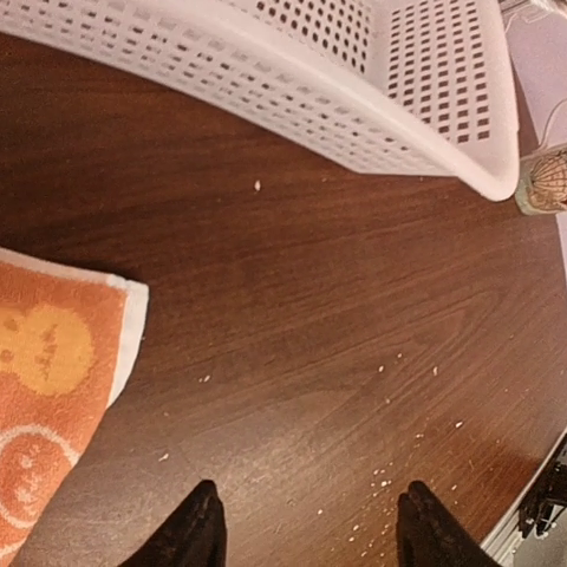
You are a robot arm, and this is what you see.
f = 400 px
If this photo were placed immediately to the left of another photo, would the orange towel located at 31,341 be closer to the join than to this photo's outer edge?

no

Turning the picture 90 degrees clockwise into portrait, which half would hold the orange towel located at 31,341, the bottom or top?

top

